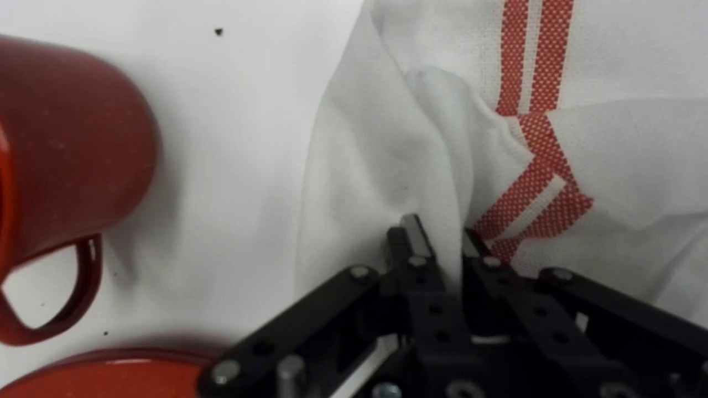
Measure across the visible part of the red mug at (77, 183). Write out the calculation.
Actual size: about 10.9 cm
Endpoints: (77, 51), (77, 320)
Apparent size = 320 - 51 = 269 px
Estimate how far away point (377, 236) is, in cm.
16.4
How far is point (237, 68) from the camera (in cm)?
17.4
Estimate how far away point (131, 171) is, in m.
0.165
